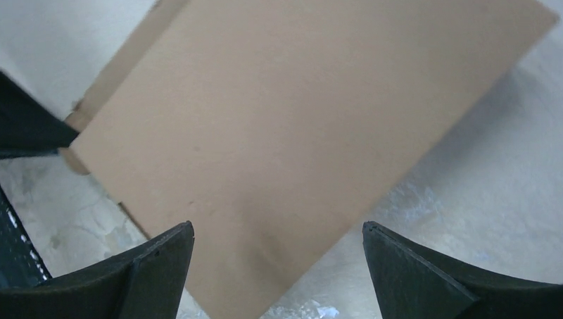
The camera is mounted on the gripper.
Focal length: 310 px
The camera is separated from the spot at <420, 183> by 8.8 inches.
Depth-wise, of the spot at <102, 11> and the spot at <288, 126>, the nearer is the spot at <288, 126>.
The photo places the spot at <513, 13> at a depth of 6.3 inches.
From the camera's viewpoint, the farther of the spot at <433, 72> and the spot at <198, 253> is the spot at <198, 253>.
Straight-line distance, the spot at <288, 126> to the spot at <102, 11>: 9.9 inches.
From the viewpoint of this photo, the spot at <243, 190> is 7.4 inches away.
